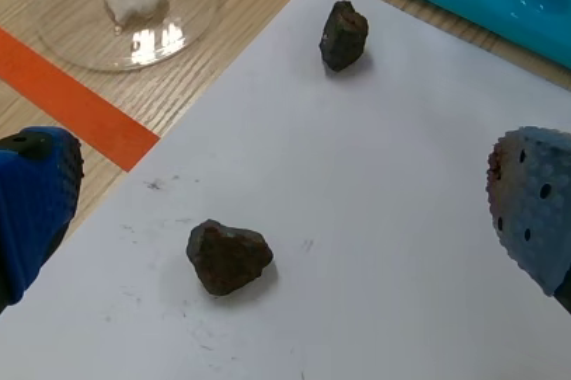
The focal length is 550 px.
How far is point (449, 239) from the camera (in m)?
0.199
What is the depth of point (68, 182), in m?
0.106
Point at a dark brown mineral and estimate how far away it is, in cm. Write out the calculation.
Location: (229, 255)
Endpoints: (210, 220), (245, 284)
Size in the image = √((245 − 210)² + (284 − 220)²) = 73 px
True size ≈ 2.5 cm
Distance from the camera = focal length × true size ÷ size in the image = 550 × 2.5 ÷ 73 = 18.8 cm
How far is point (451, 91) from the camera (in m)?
0.230
